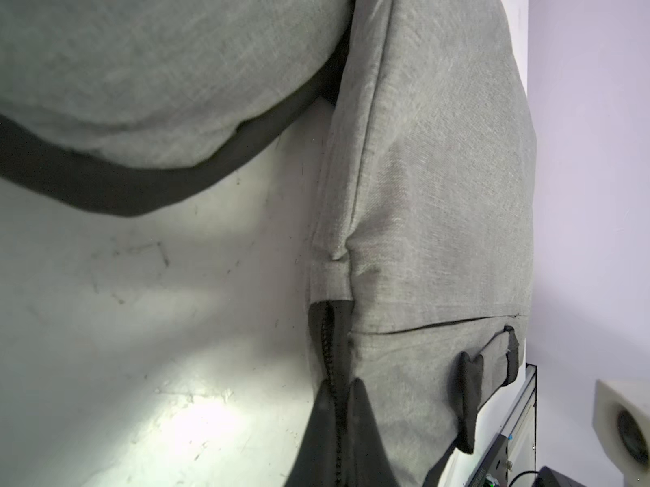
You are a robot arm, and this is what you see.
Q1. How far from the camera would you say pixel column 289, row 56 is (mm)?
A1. 88 mm

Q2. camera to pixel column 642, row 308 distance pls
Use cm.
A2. 39.1 cm

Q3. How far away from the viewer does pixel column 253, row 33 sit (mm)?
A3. 77 mm

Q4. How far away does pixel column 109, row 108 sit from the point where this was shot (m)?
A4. 0.064 m

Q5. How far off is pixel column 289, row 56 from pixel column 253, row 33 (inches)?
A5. 0.5 in

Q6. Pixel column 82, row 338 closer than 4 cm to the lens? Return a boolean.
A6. false

